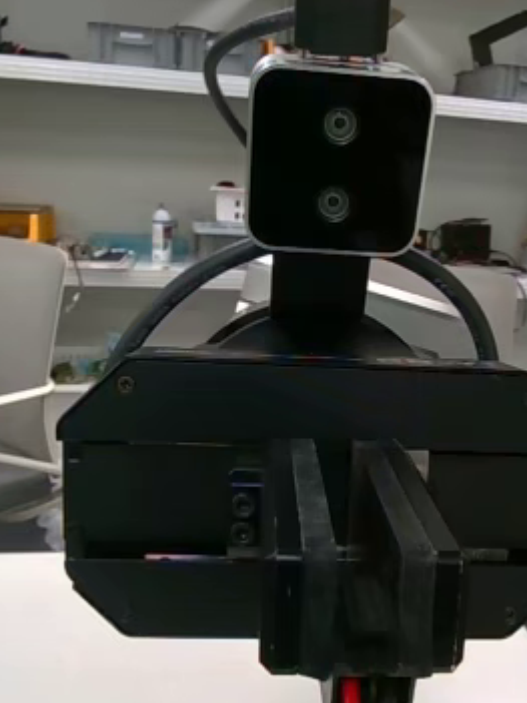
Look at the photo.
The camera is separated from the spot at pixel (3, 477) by 71.9 in.
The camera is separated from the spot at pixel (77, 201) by 119.1 in.
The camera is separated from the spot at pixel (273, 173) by 7.7 in.
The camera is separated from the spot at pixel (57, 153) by 117.3 in.
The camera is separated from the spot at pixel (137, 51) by 100.8 in.
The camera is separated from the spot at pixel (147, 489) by 6.8 in.
